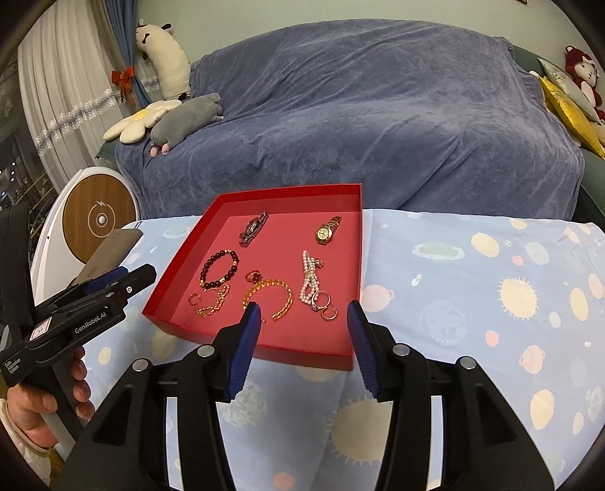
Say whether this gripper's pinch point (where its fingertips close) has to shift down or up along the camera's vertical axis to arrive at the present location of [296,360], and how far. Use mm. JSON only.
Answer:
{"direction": "down", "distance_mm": 66}

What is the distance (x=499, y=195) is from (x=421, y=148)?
13.09 inches

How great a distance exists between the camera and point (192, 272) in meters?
0.315

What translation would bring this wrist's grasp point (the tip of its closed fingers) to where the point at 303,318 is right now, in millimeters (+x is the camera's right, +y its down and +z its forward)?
(-1, 42, 111)

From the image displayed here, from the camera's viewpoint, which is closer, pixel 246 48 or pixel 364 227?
pixel 364 227

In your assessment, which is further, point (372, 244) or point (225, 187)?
point (225, 187)

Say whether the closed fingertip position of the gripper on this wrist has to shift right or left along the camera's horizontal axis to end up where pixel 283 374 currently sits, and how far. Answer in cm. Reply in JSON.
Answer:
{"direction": "left", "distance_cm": 1.9}

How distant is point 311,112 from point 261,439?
962mm

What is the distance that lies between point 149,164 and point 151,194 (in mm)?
159

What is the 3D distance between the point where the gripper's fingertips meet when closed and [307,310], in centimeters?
12.2

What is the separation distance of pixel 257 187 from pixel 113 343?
703 millimetres

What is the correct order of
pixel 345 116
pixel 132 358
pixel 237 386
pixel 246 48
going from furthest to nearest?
pixel 246 48
pixel 345 116
pixel 132 358
pixel 237 386

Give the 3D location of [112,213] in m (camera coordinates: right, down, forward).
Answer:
(-0.931, -0.154, 0.850)

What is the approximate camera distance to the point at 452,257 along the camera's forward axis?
0.250 metres

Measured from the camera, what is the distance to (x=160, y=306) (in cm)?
24.8

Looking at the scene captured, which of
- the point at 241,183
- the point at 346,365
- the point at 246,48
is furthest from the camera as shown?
the point at 246,48

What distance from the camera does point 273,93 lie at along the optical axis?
979 millimetres

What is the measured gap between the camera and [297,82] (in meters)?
0.908

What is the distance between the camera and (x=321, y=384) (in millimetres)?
186

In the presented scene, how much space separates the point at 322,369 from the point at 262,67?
4.563 ft

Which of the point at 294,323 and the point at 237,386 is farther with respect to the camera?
the point at 294,323

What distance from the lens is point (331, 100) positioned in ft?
2.856

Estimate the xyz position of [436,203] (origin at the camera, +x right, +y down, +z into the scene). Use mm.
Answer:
(437, -138, 661)

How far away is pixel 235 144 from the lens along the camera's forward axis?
30.92 inches

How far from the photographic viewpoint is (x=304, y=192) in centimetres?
34.4

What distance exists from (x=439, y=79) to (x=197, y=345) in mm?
1255

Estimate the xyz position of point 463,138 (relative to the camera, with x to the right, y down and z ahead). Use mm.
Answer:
(516, -344, 556)
